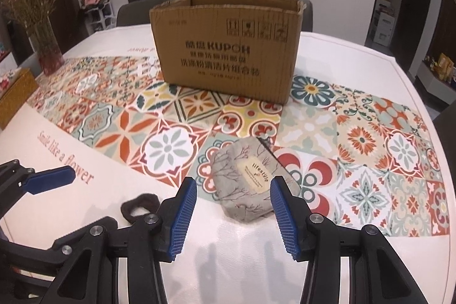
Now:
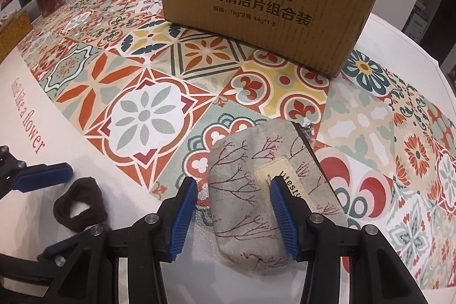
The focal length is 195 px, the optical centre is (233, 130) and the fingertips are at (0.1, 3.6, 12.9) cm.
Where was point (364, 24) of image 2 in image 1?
[293, 66]
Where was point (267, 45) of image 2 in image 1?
[237, 91]
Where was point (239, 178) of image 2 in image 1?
[227, 168]
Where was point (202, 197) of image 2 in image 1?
[211, 186]
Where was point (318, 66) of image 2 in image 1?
[272, 99]
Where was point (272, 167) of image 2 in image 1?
[247, 162]
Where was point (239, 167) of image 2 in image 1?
[226, 163]
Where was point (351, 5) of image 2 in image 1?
[281, 56]
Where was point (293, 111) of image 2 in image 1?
[258, 131]
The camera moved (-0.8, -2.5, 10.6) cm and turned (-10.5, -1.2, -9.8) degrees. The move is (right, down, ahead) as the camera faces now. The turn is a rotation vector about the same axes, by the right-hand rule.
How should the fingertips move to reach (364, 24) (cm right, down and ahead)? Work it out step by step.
Same point in image 1: (293, 66)
Lens distortion: too large to triangulate
Depth ≈ 12.2 cm
Right of the camera ≈ 11.4 cm
Down from the camera ≈ -9.2 cm
From the fingertips = (right, down, depth) − fingertips = (11.4, -9.2, 12.2) − (0.1, 3.6, 12.9) = (11.3, -12.8, -0.7) cm
Between the fingers? no
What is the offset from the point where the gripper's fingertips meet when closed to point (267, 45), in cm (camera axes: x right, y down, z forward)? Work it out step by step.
Same point in image 1: (237, 91)
Lens distortion: too large to triangulate
Depth ≈ 19.4 cm
Right of the camera ≈ 3.7 cm
Down from the camera ≈ -9.2 cm
From the fingertips = (right, down, depth) − fingertips = (3.7, -9.2, 19.4) − (0.1, 3.6, 12.9) = (3.6, -12.8, 6.5) cm
Between the fingers? no
